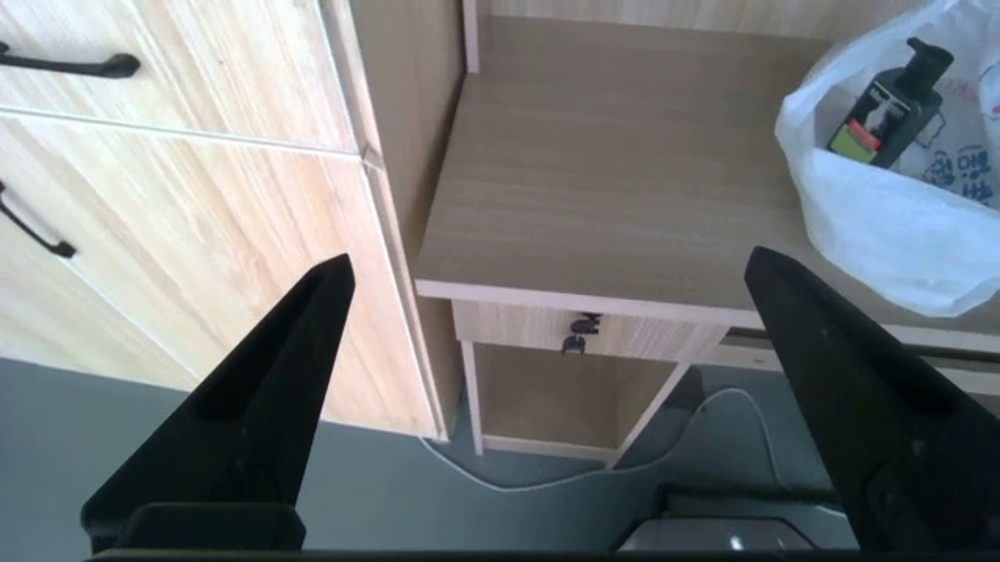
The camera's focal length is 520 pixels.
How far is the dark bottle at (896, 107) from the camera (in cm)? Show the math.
Actual size ≈ 6.6 cm
Edge pixels: (870, 84), (921, 128)
Size in the image = √((921 − 870)² + (128 − 84)²) = 67 px
Distance from the camera = focal length × actual size ÷ size in the image = 520 × 6.6 ÷ 67 = 51.2 cm
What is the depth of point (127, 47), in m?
0.38
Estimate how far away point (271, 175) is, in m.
0.46
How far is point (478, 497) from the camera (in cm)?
106.0
